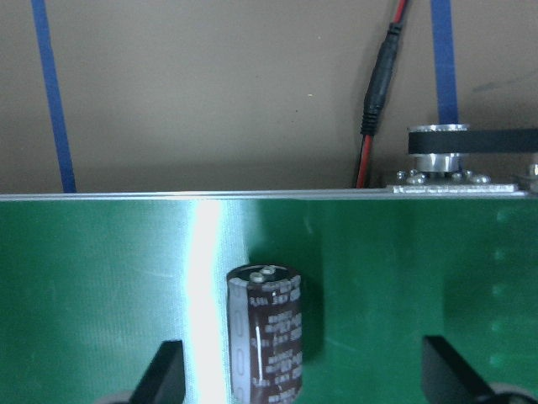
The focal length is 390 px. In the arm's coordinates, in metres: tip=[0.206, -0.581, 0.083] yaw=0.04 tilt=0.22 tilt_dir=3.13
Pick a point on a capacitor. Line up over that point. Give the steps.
Capacitor: at (264, 292)
Going straight down, the gripper lands at: (300, 345)
Offset right in the image ≈ -0.012 m
Offset up in the image ≈ 0.025 m
Image right, in the arm's axes = (cos(yaw), sin(yaw)) = (cos(0.04), sin(0.04)) = (0.999, 0.040)
Image up, in the arm's axes = (-sin(yaw), cos(yaw)) = (-0.040, 0.999)
Move = offset right · image right + offset up · image up = -0.012 · (0.999, 0.040) + 0.025 · (-0.040, 0.999) = (-0.013, 0.024) m
Target = tip + move = (0.206, -0.581) + (-0.013, 0.024) = (0.193, -0.557) m
Length of the move = √((-0.013)² + 0.024²) = 0.027 m
Lined up before the move (within 0.02 m)? 0.027 ≥ 0.02, so no
